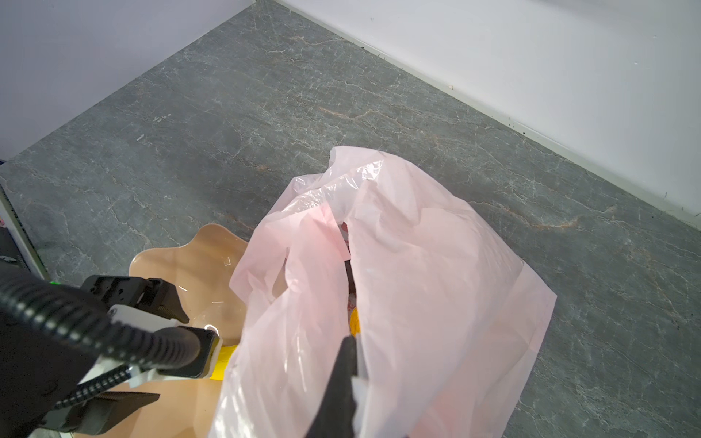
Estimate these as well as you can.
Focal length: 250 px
I need to know which of the spot at pixel x=586, y=116 and the spot at pixel x=186, y=48 is farther from the camera. -> spot at pixel x=186, y=48
Give the depth of the spot at pixel x=59, y=283 relative to the camera. (Unit: metres) Just the number. -> 0.384
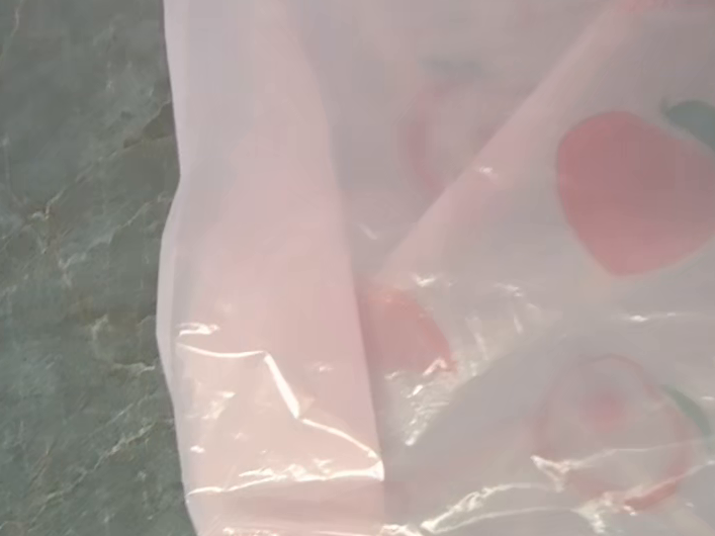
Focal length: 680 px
I need to know which of the spot at pixel x=572, y=485 and the spot at pixel x=170, y=12 is farther from the camera. -> spot at pixel x=170, y=12
Give the depth of the spot at pixel x=144, y=387 relative to the camera. (Unit: metres) Just the number. -> 0.321
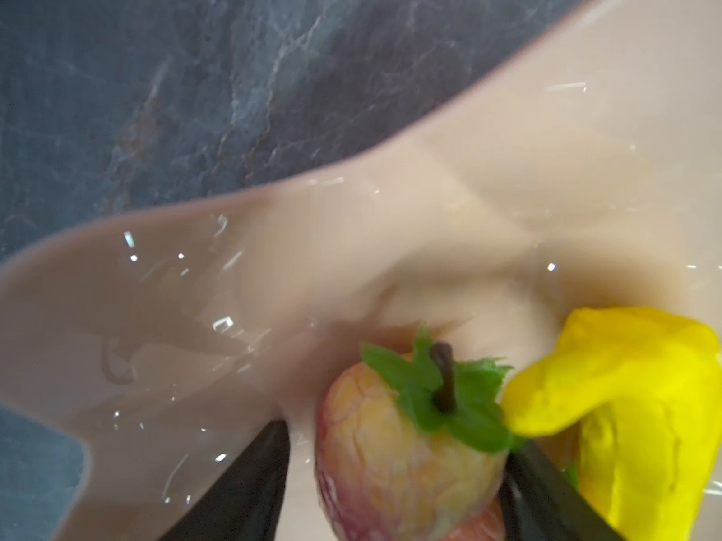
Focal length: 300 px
I need to know which of the spot at pixel x=62, y=34 and the spot at pixel x=54, y=436 is farther from the camera. -> spot at pixel x=54, y=436
Give the depth of the spot at pixel x=224, y=57 relative to the camera. (Unit: metres) Just the number. -> 0.092
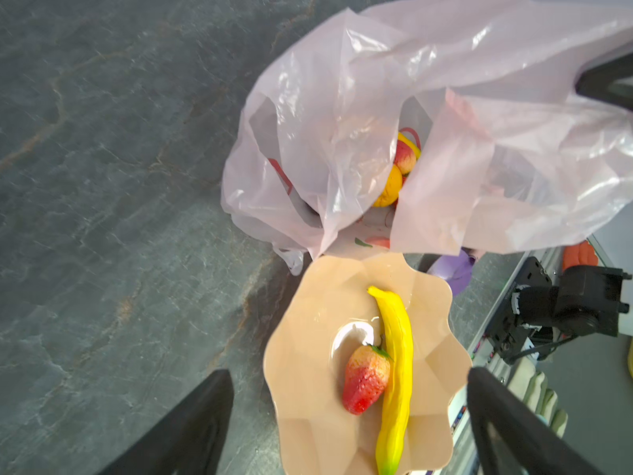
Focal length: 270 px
Give the depth of the red strawberry at pixel x=365, y=380 relative to the camera. (Unit: metres) Just the number. -> 0.289
